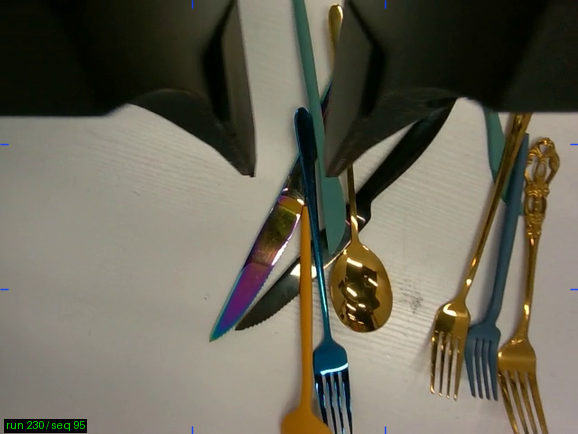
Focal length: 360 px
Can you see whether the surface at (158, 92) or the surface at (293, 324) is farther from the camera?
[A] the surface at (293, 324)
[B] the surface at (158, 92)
A
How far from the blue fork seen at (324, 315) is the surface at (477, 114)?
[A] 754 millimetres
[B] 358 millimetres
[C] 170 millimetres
C
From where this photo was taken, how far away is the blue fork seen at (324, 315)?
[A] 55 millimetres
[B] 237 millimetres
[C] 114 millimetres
B
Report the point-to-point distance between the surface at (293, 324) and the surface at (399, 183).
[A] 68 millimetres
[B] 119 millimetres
B
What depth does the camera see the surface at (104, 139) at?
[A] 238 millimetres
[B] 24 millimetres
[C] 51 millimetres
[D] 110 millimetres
A
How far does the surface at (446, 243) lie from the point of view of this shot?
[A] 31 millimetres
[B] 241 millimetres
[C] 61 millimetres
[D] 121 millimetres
B
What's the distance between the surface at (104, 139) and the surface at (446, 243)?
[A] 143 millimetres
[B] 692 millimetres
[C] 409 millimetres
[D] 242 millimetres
D
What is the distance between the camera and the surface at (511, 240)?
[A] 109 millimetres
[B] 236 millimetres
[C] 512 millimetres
B
